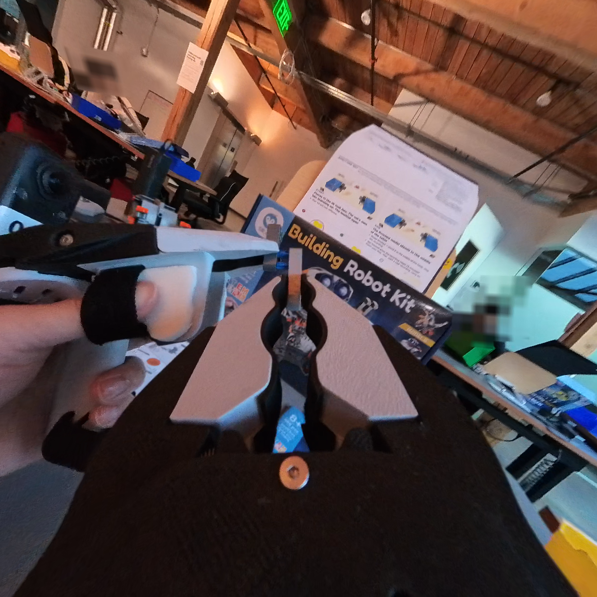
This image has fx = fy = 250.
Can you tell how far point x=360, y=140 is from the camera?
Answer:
50.6 cm.
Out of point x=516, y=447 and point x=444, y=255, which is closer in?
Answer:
Point x=444, y=255.
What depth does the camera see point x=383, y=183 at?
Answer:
47.5 cm.
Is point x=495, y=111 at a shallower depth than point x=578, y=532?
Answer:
No.
